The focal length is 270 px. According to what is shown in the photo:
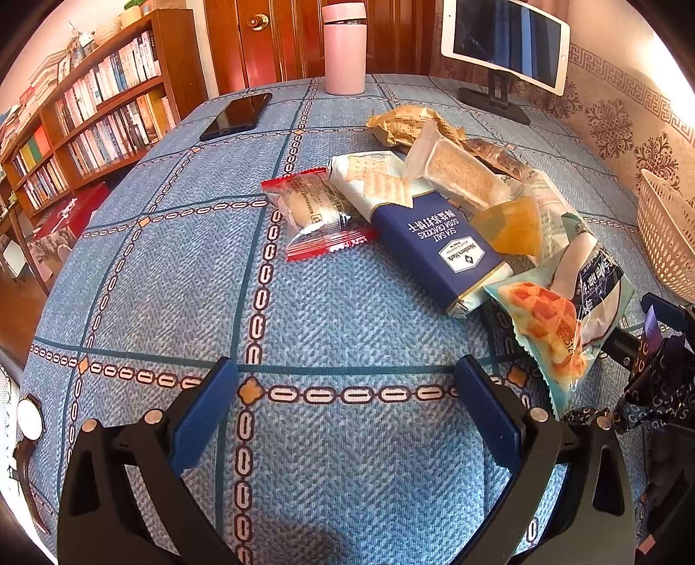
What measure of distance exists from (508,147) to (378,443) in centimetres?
33.0

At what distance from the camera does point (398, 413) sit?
9.8 centimetres

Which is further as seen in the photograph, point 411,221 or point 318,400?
point 411,221

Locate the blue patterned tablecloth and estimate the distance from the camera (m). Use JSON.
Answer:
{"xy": [330, 304], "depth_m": 0.130}

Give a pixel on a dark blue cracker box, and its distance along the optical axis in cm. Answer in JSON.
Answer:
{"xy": [438, 247], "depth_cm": 12.1}

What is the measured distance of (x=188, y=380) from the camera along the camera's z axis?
0.346 feet

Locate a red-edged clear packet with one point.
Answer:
(315,209)

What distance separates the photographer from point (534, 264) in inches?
5.30

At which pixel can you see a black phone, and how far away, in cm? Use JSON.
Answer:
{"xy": [237, 115], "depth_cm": 29.1}

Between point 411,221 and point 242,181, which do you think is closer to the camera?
point 411,221

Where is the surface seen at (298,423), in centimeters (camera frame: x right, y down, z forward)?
(-1.9, 5.6, 9.7)

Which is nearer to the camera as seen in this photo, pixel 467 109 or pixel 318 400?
pixel 318 400

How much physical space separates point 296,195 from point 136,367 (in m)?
0.132

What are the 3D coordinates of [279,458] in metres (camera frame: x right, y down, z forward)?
(-0.026, 0.069, 0.088)

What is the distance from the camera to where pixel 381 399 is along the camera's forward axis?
103 millimetres

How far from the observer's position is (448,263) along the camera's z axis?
117 mm

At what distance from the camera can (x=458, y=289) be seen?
4.30 inches

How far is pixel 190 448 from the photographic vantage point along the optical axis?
61 millimetres

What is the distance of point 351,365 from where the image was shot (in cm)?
11.2

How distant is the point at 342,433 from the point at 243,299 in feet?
0.268

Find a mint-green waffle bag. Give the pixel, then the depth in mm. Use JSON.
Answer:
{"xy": [560, 321], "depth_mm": 87}

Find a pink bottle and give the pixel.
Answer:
[345, 47]

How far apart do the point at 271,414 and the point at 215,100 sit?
0.565m
